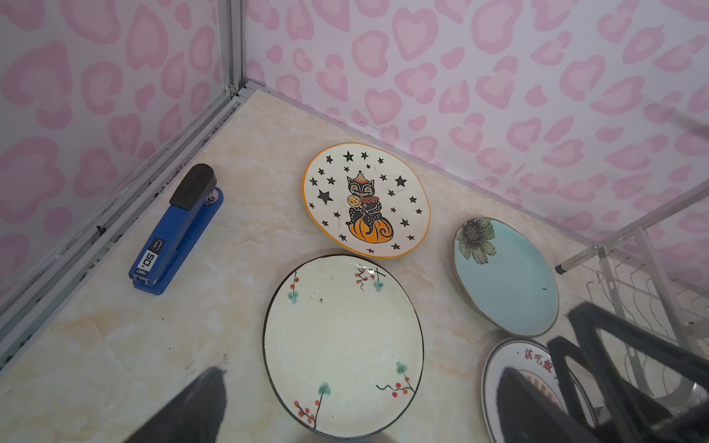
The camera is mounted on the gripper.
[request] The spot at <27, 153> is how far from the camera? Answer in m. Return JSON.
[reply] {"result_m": 0.295}
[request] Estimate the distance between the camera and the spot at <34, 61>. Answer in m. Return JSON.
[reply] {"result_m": 0.272}
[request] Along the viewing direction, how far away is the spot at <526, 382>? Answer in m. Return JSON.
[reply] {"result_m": 0.081}
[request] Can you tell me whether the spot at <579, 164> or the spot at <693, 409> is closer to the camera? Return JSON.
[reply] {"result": "spot at <693, 409>"}
